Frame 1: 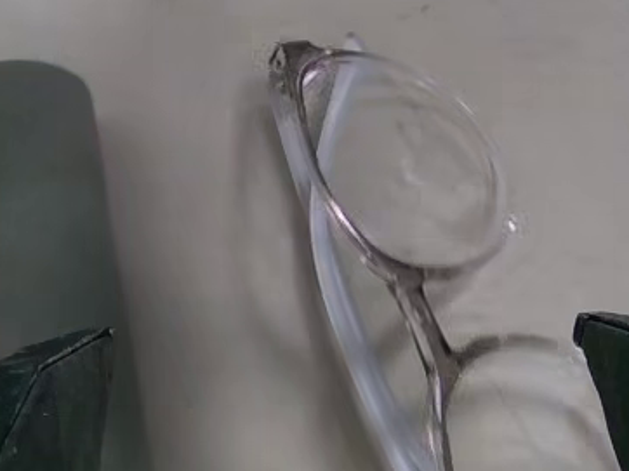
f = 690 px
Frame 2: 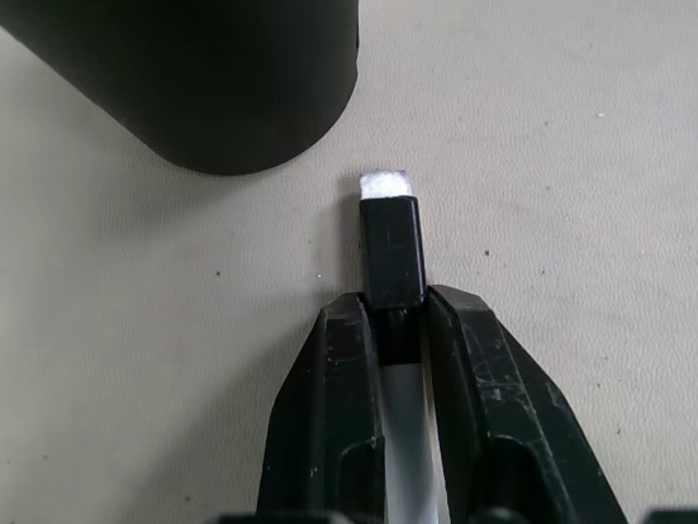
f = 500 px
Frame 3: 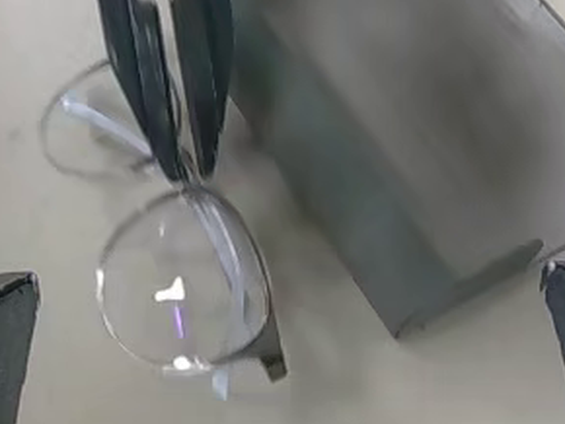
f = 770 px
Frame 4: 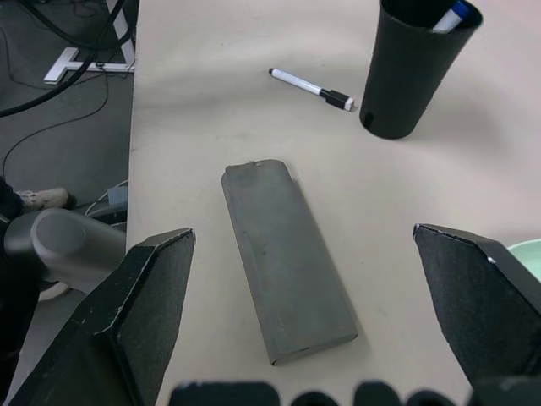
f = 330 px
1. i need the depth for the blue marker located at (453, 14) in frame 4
25.2 cm.
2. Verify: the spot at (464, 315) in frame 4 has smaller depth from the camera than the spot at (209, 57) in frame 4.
Yes.
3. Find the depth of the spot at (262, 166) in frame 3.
26.3 cm.
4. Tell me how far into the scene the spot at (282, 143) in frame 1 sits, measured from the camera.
14.7 cm.
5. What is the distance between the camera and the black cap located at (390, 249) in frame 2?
9.8 cm.
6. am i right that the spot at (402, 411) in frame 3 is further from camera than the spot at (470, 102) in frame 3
No.
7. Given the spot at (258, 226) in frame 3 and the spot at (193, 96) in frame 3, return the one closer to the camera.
The spot at (193, 96) in frame 3.
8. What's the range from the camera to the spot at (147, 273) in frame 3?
24.0 cm.
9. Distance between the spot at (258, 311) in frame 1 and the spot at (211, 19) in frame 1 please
6.7 cm.
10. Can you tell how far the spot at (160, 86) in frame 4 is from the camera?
35.7 cm.
